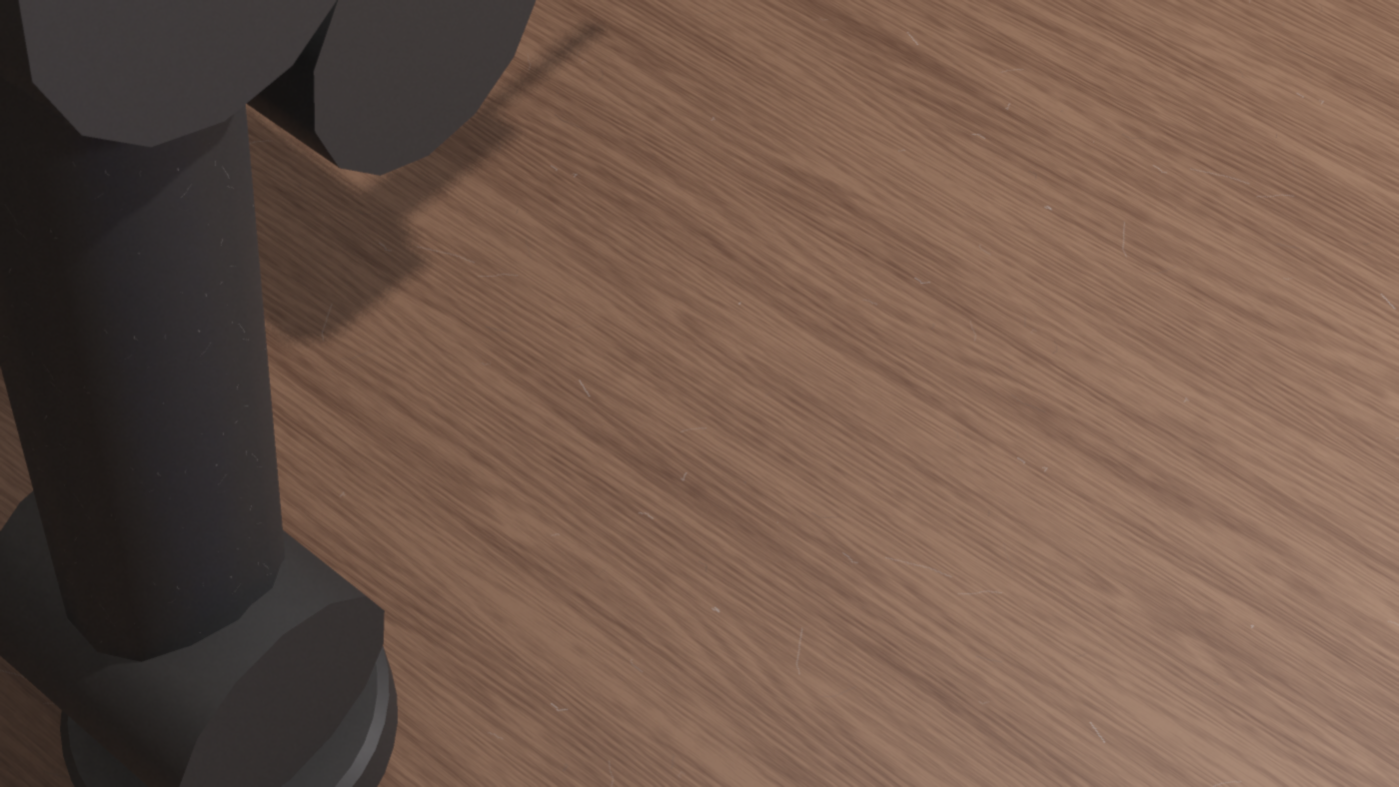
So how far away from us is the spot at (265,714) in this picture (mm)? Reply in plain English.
Somewhere near 607 mm.
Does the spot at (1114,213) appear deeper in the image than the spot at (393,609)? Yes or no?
Yes.
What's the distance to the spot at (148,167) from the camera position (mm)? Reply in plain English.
424 mm from the camera.
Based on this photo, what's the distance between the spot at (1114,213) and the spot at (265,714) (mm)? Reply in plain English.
Roughly 482 mm.
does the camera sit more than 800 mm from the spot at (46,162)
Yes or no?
No.
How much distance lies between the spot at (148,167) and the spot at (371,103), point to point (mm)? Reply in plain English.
I get 100 mm.
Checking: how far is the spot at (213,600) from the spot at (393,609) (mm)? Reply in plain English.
They're about 187 mm apart.
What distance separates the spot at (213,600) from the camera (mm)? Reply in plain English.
I'd estimate 570 mm.
